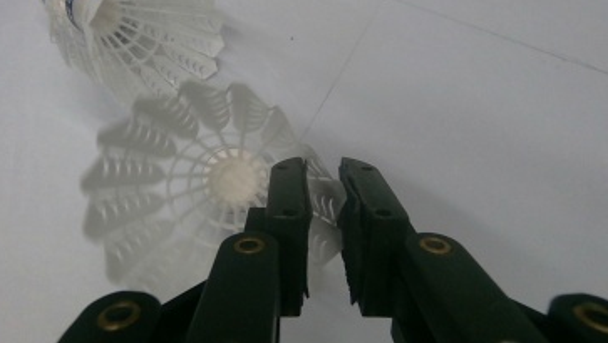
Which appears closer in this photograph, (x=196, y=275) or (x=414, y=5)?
(x=196, y=275)

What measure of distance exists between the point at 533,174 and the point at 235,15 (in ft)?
0.532

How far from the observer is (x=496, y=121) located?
6.50 inches

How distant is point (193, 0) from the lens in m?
0.193

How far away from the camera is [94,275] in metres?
0.155

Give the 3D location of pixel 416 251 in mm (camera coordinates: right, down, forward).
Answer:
(22, 16, 71)

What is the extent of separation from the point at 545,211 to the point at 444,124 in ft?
0.177

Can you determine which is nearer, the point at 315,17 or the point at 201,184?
the point at 201,184

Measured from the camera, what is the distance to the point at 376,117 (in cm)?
17.0

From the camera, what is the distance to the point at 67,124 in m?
0.180

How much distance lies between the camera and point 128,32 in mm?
189

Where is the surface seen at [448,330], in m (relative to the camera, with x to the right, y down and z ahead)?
(0.022, 0.024, 0.054)

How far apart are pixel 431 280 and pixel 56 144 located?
0.188 meters

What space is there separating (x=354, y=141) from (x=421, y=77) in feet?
0.149

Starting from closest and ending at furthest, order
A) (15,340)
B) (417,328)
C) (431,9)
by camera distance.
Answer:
(417,328), (15,340), (431,9)

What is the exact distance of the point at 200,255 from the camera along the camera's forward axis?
0.497ft

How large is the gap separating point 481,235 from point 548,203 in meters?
0.031

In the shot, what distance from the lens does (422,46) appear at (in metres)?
0.180

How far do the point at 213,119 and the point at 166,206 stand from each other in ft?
0.139

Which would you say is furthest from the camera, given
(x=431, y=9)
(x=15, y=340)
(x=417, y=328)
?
(x=431, y=9)

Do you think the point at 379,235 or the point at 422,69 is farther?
the point at 422,69

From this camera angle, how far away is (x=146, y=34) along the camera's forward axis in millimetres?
187

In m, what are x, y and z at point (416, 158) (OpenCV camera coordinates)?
(0.049, -0.006, 0.162)
